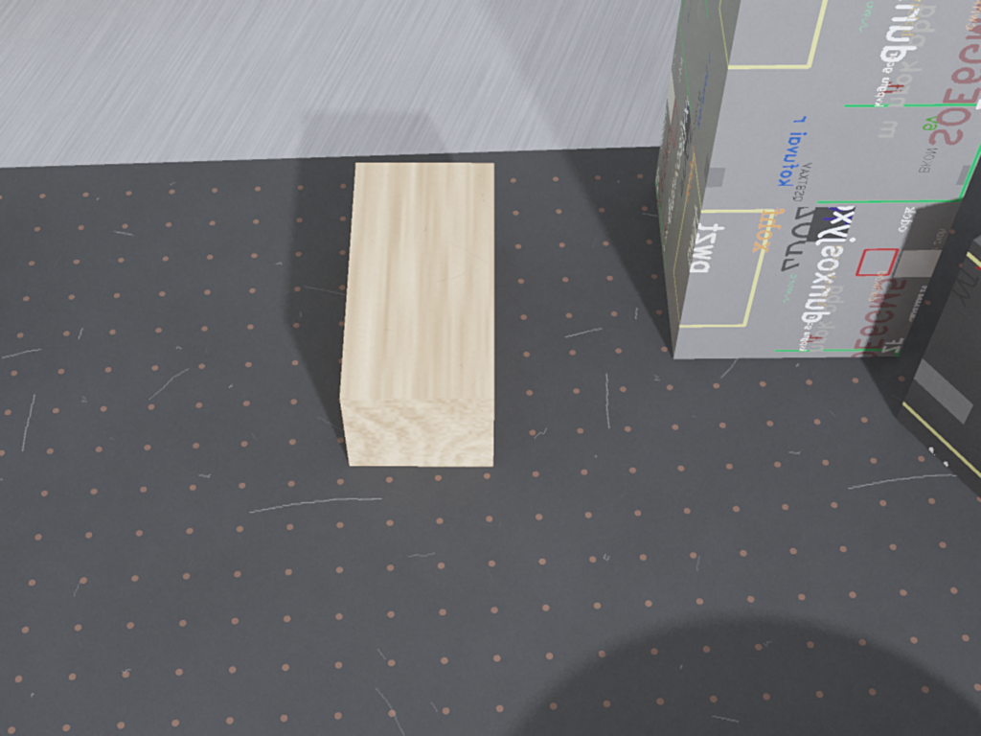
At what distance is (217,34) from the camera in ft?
1.790

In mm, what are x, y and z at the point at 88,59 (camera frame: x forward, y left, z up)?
(538, 145, 111)

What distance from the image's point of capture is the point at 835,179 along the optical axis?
1.297ft

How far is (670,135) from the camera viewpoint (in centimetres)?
46.6

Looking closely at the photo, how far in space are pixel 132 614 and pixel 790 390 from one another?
207mm

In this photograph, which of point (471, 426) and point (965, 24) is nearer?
point (965, 24)

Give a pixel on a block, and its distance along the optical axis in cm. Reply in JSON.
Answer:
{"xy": [420, 316], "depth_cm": 42.7}

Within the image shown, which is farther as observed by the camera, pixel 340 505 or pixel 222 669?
pixel 340 505

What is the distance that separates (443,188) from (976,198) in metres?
0.185

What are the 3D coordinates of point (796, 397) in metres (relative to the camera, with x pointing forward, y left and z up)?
(0.456, -0.094, -0.009)

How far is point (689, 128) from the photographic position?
425 millimetres

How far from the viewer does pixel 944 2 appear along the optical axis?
34.5 centimetres

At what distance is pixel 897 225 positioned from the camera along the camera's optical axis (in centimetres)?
41.2

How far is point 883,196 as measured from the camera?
15.80 inches

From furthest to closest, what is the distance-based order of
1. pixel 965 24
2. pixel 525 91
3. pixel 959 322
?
pixel 525 91, pixel 959 322, pixel 965 24

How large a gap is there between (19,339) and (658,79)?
0.238 meters

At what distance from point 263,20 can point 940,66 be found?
0.903 feet

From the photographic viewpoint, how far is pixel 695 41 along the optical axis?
0.413m
